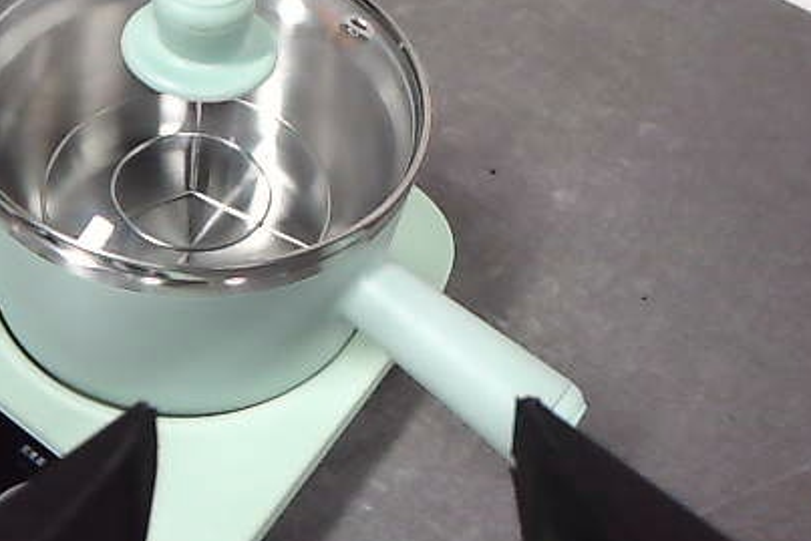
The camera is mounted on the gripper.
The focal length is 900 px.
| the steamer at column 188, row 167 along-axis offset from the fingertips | 20.9 centimetres |
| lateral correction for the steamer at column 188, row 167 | left |
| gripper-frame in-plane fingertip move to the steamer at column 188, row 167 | left by 5.4 centimetres and down by 3.1 centimetres |
